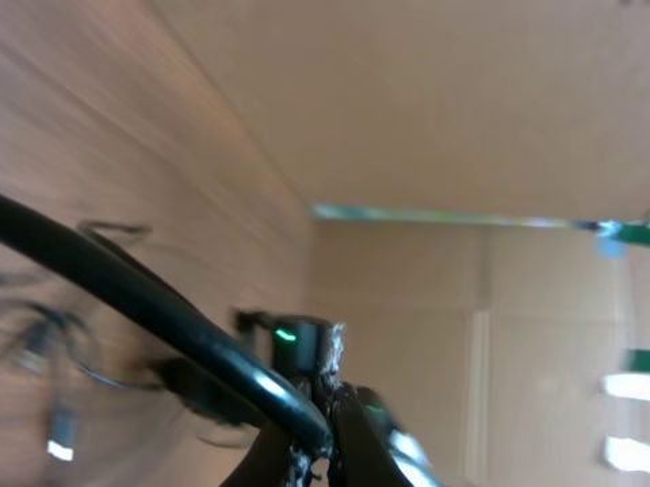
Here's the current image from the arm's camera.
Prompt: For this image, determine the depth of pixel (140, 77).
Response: 49.4 cm

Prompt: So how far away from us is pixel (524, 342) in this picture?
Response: 99.3 cm

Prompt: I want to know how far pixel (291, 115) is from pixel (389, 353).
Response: 61.5 cm

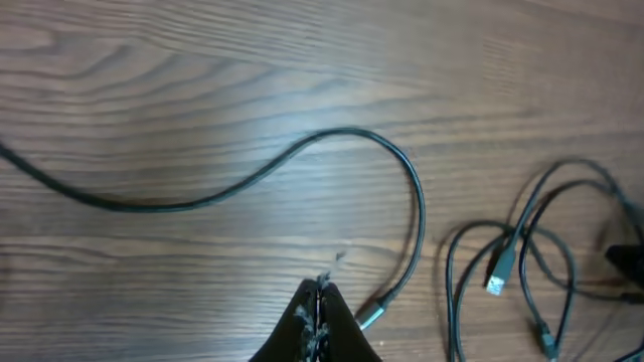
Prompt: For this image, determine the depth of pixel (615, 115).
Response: 31.8 cm

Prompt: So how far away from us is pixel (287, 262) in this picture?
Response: 23.7 cm

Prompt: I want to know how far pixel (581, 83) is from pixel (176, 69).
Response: 35.1 cm

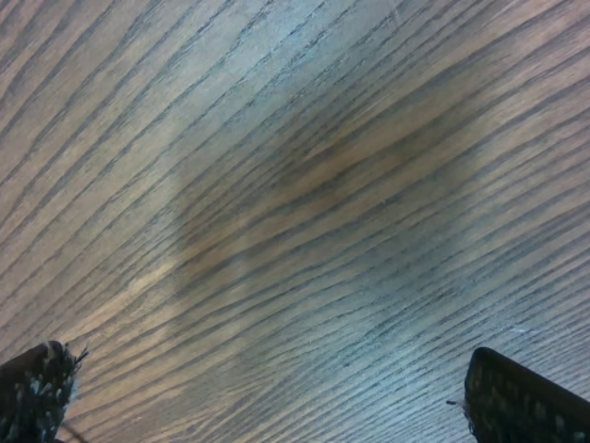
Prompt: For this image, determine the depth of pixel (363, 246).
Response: 15.7 cm

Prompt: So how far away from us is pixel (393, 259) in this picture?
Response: 15.8 cm

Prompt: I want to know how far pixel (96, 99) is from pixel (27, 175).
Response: 4.7 cm

